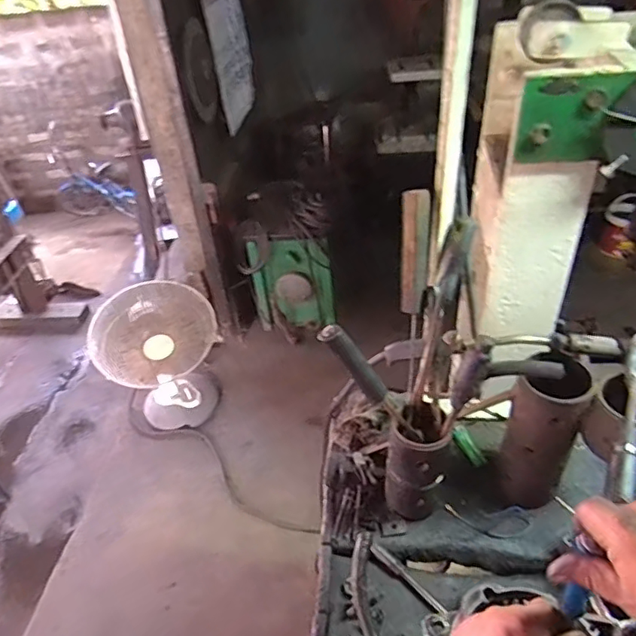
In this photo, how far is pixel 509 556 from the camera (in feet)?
2.533

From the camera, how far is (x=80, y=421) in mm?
2504

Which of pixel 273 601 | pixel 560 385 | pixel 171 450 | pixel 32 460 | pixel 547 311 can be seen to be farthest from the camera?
pixel 32 460

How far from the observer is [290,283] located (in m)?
2.278

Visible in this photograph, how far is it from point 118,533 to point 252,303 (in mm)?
1078

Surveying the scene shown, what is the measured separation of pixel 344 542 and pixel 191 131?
150.7 centimetres

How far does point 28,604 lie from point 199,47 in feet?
6.667

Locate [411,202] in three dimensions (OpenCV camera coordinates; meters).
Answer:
(0.108, -0.133, 0.637)

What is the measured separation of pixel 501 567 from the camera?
0.775 m

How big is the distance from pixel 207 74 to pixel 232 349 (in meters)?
1.136

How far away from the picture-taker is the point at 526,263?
0.943 metres

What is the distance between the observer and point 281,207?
2.108m

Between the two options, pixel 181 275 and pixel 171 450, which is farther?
pixel 181 275

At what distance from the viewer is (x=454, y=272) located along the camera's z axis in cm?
71.2

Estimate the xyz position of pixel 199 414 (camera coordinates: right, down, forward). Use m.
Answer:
(-0.472, 0.382, 2.156)

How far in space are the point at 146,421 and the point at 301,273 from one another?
2.807 ft

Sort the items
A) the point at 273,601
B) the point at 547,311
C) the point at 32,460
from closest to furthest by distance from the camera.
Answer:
the point at 547,311, the point at 273,601, the point at 32,460

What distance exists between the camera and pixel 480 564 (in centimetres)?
78.3

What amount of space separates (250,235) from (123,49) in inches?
30.06

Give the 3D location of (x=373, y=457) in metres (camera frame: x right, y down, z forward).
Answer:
(0.089, 0.223, 0.878)

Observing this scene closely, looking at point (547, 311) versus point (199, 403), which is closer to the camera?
point (547, 311)

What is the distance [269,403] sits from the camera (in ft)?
7.483
